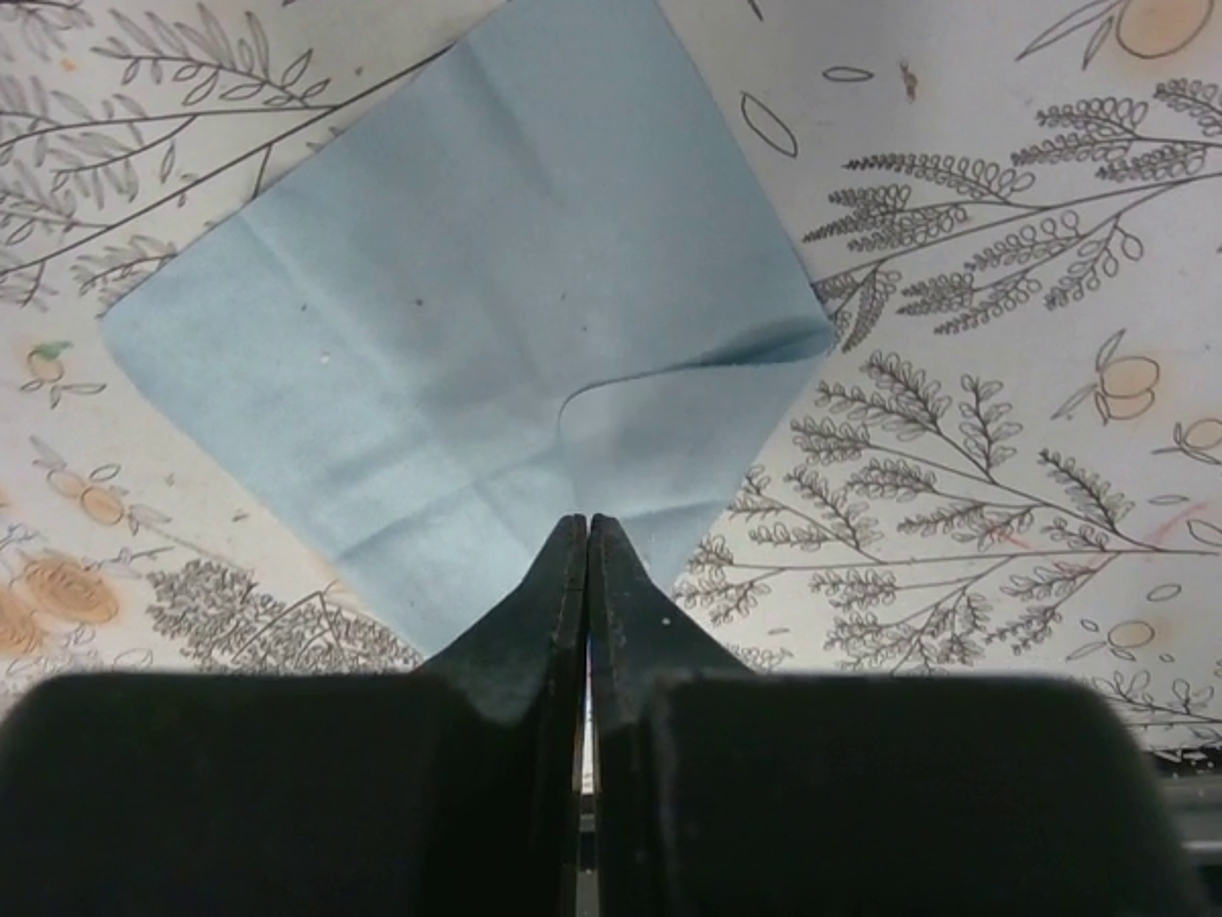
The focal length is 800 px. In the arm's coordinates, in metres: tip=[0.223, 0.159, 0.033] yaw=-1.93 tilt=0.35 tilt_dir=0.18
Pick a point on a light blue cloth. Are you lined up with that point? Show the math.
Light blue cloth: at (526, 304)
Where the gripper would land: (608, 462)
Gap right in the picture ≈ -0.016 m
Gap up in the picture ≈ 0.036 m
Picture right, in the arm's axes = (cos(yaw), sin(yaw)) = (cos(-1.93), sin(-1.93)) = (-0.352, -0.936)
Picture up, in the arm's axes = (-sin(yaw), cos(yaw)) = (0.936, -0.352)
Move = gap right * picture right + gap up * picture up = -0.016 * (-0.352, -0.936) + 0.036 * (0.936, -0.352) = (0.039, 0.002) m
Target = tip + move = (0.223, 0.159) + (0.039, 0.002) = (0.262, 0.161) m
Distance to move = sqrt(0.039^2 + 0.002^2) = 0.039 m
Lined up (within 0.02 m)? 0.039 >= 0.02, so no
